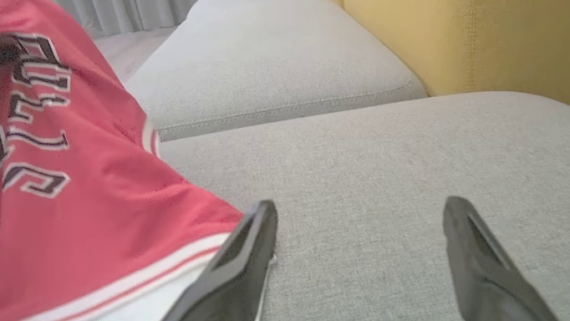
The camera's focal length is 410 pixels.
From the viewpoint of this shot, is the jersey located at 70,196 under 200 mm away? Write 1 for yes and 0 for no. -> 0
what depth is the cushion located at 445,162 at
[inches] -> Around 13.1 in.
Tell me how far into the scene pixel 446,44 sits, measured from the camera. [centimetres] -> Around 62.2 cm.
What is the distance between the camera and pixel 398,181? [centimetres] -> Around 31.8 cm.
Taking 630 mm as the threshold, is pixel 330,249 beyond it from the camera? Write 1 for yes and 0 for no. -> 0
